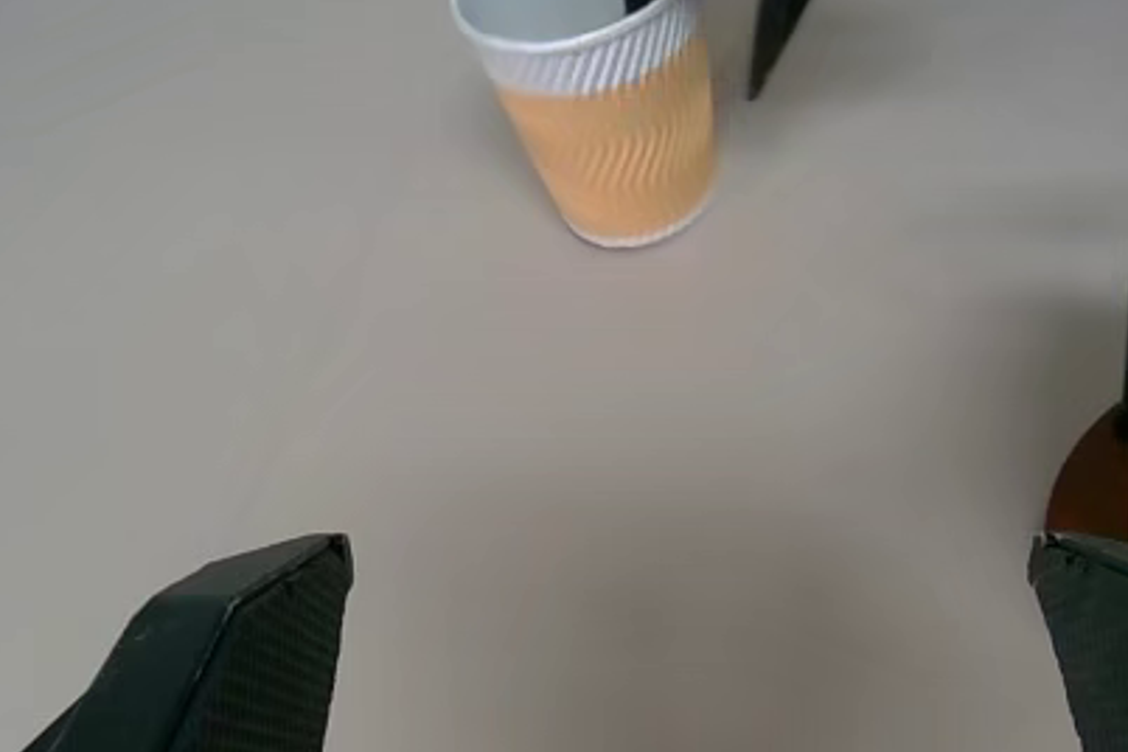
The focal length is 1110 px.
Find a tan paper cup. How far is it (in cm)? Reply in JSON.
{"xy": [601, 82], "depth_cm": 30.2}
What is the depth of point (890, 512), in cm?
28.4
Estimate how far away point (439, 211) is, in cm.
40.0
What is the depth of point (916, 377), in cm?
30.1
